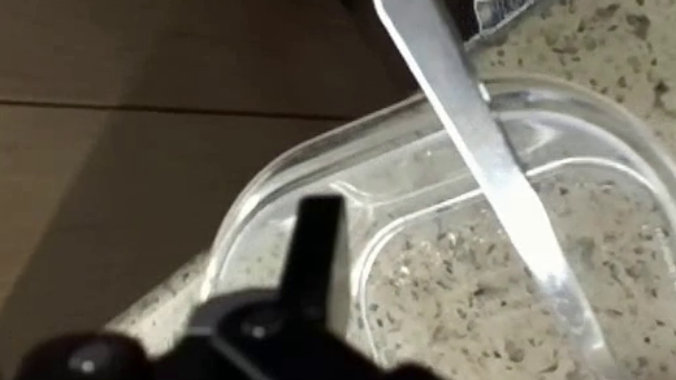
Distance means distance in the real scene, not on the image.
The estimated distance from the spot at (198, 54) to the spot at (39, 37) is 17.1 centimeters.
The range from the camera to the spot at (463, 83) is 20.4 centimeters.
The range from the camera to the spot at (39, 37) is 62.1 centimeters.
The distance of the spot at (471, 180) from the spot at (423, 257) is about 2.7 centimeters.
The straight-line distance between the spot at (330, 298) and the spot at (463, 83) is 8.7 centimeters.
